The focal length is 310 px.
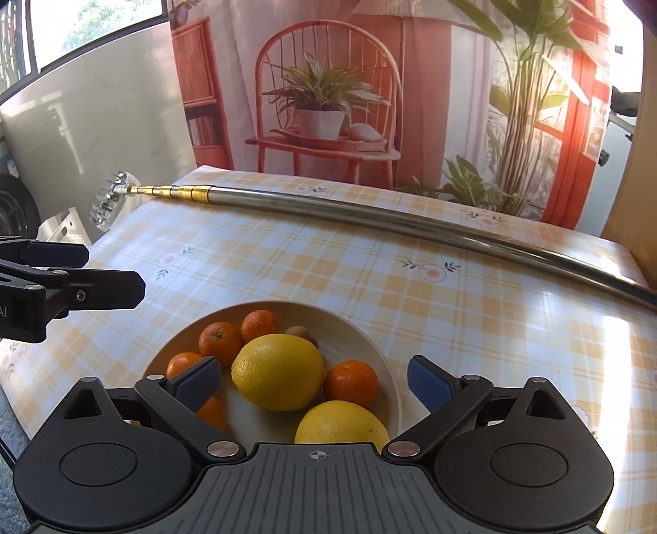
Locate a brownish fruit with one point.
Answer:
(303,332)

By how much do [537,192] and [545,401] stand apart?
0.716 meters

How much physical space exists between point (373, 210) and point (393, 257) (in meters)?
0.071

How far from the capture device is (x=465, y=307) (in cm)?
27.9

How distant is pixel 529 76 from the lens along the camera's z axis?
1.334 feet

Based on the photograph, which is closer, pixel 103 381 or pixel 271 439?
pixel 271 439

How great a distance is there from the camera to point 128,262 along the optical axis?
0.374 metres

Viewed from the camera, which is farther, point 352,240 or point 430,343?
point 352,240

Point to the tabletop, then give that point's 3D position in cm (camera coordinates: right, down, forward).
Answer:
(472, 320), at (15.1, 3.2, 26.7)

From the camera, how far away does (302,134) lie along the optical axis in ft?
2.551

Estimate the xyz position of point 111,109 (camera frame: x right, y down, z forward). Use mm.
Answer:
(-848, -739, 906)

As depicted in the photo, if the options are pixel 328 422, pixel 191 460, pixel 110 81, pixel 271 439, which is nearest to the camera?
pixel 191 460

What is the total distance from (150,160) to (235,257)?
3.664 ft

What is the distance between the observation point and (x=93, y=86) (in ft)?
2.631

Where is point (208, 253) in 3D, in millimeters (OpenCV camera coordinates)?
(-134, -43, 372)

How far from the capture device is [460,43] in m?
0.438

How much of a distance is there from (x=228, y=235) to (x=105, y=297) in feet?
0.945

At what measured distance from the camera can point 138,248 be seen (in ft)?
1.304

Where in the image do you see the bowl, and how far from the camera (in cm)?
[377,354], 21.9 cm

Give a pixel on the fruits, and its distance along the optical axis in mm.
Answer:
[279,371], 186 mm

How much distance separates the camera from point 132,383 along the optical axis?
238 millimetres
